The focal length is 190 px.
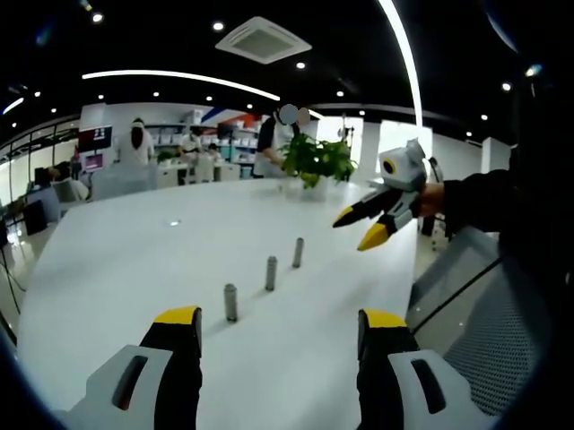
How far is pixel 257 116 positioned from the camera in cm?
528.1

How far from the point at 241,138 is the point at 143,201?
4.545 metres

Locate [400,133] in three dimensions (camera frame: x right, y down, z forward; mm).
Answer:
(3123, -2378, 4047)

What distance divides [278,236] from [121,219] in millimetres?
554

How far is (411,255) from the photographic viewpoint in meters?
0.428

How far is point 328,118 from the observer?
5.125m

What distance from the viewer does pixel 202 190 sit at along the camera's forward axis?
38.71 inches

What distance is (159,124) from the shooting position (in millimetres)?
3919

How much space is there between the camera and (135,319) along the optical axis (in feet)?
0.565

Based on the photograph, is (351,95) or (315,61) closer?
(315,61)

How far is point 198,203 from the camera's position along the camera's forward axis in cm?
73.0

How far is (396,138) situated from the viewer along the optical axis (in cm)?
415.6

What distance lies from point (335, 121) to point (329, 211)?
5.381 m

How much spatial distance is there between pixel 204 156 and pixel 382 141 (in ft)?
14.802

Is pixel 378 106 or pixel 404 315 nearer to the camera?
pixel 404 315

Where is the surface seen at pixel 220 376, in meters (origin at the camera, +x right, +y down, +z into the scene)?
(-0.066, 0.157, 0.137)

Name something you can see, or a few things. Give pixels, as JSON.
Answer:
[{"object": "dark sleeve", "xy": [481, 199]}]

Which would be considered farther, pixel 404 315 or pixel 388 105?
pixel 388 105
